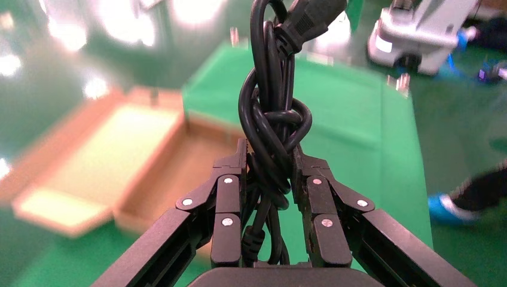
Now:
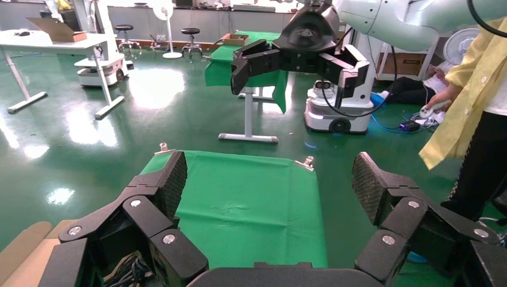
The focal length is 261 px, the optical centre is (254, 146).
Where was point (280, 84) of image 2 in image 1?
out of view
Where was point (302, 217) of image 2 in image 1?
[397, 141]
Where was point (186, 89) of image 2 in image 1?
out of view
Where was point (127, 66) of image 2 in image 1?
out of view
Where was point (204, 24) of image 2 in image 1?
out of view
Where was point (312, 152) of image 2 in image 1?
hidden
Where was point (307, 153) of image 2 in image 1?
hidden
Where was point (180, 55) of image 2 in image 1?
out of view
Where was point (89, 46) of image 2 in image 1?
out of view
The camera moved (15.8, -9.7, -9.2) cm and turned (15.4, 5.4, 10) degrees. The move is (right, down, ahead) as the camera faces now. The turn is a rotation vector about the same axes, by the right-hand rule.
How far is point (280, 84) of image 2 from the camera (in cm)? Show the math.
Same point in image 1: out of view, so can't triangulate
Estimated depth ≈ 192.3 cm
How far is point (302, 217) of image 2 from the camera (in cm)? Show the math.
Same point in image 1: (397, 141)
Lens distortion: small
Corrected for the turn = (397, 141) rotated by (-15.4, -5.4, -10) degrees = (372, 188)
Disparity in x = 372 − 302 = 70 px
Pixels from centre = 372 − 254 = 118 px
Depth = (focal length × move right − pixels from centre × move ahead) ÷ disparity = (261 × 15.8 − 118 × (-9.2)) ÷ 70 = (4123.8 − (-1085.6)) ÷ 70 = 5209.4 ÷ 70 = 74.4 cm
